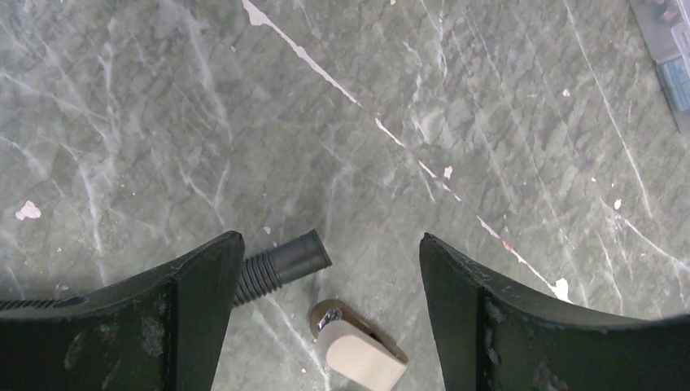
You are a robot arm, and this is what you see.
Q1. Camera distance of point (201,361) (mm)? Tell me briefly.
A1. The z-distance from the camera to point (201,361) is 107 mm.

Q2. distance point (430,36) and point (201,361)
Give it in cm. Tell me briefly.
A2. Point (430,36) and point (201,361) sit about 23.4 cm from each other.

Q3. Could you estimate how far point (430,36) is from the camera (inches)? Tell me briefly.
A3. The z-distance from the camera to point (430,36) is 9.5 in.

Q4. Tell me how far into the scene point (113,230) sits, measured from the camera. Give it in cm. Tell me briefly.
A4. Relative to the camera, point (113,230) sits at a depth of 21.0 cm.

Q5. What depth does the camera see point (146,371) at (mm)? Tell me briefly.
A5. The camera sees point (146,371) at a depth of 78 mm.

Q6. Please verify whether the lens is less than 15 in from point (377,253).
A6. yes

